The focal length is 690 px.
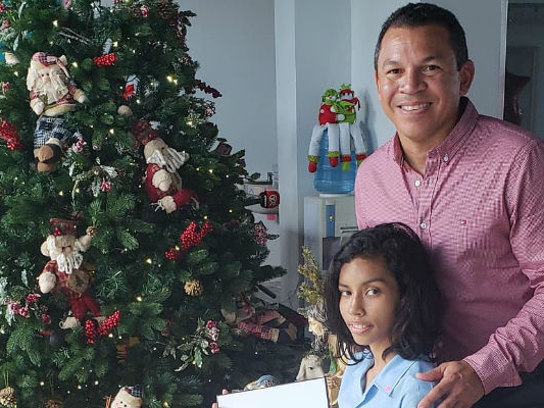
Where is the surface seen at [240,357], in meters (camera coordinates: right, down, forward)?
(-0.13, 0.64, 2.87)

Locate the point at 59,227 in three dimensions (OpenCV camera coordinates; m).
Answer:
(-0.75, 0.08, 2.43)

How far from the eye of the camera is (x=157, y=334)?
8.58 ft

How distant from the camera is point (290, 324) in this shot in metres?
3.21

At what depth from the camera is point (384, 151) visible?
4.81ft

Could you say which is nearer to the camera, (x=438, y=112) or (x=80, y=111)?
(x=438, y=112)

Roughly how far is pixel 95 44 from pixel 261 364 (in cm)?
146

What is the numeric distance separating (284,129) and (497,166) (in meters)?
3.19

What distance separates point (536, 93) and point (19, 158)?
112 inches

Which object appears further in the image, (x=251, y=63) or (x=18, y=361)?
(x=251, y=63)

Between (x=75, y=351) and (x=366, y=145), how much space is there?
89.6 inches

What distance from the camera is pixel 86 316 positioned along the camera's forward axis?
2543mm

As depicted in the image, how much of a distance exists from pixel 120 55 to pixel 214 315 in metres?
1.05

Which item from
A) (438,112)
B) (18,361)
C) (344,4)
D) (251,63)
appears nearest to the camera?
(438,112)

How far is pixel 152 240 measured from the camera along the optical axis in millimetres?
2578

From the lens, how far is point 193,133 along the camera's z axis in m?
2.66

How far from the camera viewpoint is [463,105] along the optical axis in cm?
132

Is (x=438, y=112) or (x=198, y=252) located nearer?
(x=438, y=112)

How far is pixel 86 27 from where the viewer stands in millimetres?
2614

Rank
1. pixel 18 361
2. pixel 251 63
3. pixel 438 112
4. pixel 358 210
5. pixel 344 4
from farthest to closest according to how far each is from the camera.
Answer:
1. pixel 251 63
2. pixel 344 4
3. pixel 18 361
4. pixel 358 210
5. pixel 438 112

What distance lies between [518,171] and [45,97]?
1.83 m

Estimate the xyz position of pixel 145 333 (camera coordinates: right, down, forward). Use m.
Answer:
(-0.46, 0.47, 2.49)

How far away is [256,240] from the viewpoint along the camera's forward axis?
2.91m
